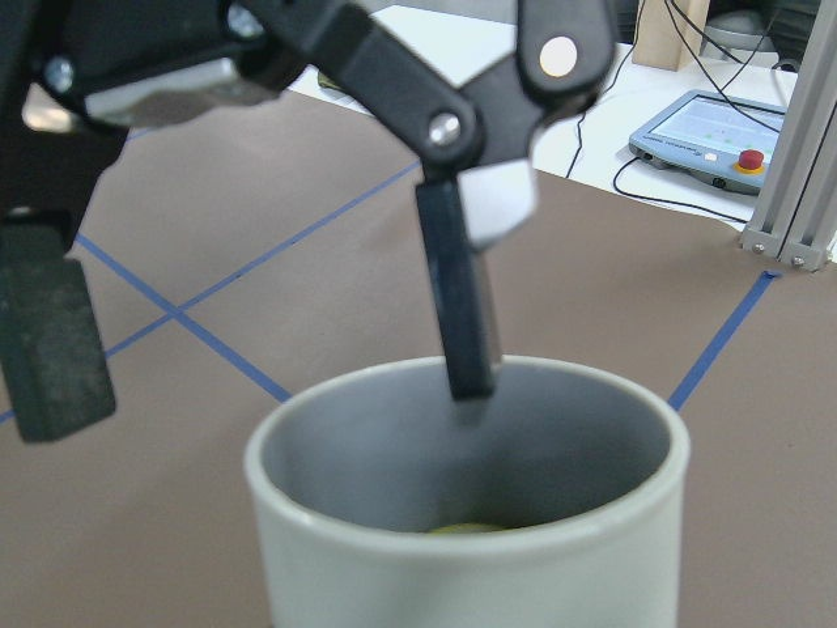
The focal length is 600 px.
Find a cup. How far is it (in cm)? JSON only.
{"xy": [568, 461], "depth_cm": 15.1}
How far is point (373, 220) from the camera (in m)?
0.647
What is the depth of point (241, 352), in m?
0.513
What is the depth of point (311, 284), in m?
0.574
